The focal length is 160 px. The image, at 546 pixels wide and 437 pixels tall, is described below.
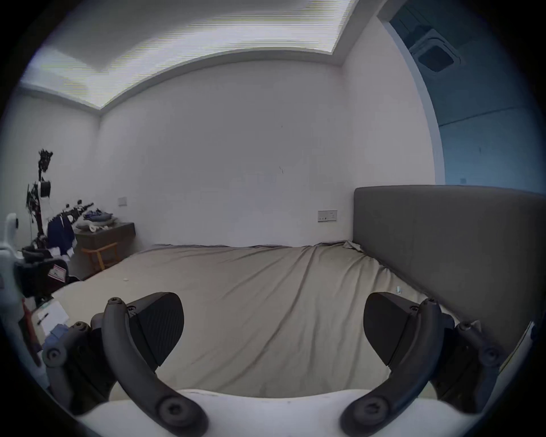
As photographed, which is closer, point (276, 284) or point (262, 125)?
point (276, 284)

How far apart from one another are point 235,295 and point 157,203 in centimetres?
128.8

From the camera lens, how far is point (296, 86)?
117.1 cm

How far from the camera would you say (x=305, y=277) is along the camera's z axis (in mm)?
843

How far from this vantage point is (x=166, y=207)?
4.462 ft

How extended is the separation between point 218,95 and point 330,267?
1.73m

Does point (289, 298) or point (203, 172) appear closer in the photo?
point (289, 298)

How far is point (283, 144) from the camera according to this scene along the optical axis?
1.27 metres

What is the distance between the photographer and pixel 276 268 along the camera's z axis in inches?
38.56

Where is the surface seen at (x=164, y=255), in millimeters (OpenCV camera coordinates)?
(-909, 309, 1137)

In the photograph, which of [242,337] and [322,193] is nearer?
[242,337]

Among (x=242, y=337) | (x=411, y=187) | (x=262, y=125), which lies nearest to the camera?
(x=242, y=337)

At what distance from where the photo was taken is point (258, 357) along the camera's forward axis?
359 mm

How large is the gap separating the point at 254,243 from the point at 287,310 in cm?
86.6

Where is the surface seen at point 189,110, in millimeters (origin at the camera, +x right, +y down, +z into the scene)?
(-816, -1060, 1209)

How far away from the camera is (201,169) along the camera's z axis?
4.287 feet

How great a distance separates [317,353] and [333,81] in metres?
1.97

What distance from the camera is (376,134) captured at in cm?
110.3

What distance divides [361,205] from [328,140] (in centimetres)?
63.2

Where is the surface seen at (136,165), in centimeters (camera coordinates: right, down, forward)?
(-148.9, -57.9, 128.4)

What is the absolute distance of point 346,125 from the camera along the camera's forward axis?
122.6cm

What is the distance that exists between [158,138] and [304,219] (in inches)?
65.41

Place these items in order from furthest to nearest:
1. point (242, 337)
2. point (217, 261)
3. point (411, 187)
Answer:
point (217, 261) → point (411, 187) → point (242, 337)
